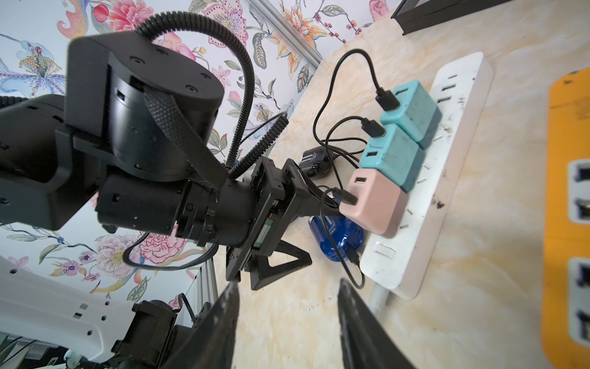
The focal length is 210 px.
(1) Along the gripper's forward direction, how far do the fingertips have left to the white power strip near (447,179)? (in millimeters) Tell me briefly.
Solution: About 94 millimetres.
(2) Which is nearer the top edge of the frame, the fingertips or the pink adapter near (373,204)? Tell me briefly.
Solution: The pink adapter near (373,204) is closer to the top edge than the fingertips.
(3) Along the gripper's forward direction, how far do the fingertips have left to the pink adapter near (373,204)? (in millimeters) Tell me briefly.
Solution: About 74 millimetres.
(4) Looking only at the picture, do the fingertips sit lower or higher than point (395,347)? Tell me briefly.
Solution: The fingertips are higher in the picture.
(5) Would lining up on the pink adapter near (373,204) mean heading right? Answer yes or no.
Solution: Yes
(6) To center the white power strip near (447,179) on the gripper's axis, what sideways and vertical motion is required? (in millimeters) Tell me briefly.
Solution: Shift it 134 millimetres right and 8 millimetres up.
